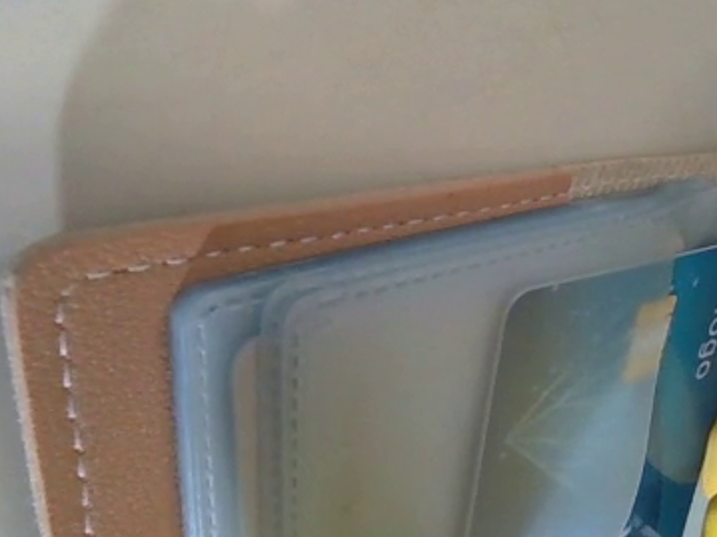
Looking through the camera, pixel (398,124) is about 76mm away.
A straight line from pixel (316,238) to pixel (398,124) would be 14mm long.
Looking through the camera, pixel (316,238) is about 72mm away.
The camera depth at pixel (426,174) is 80mm.
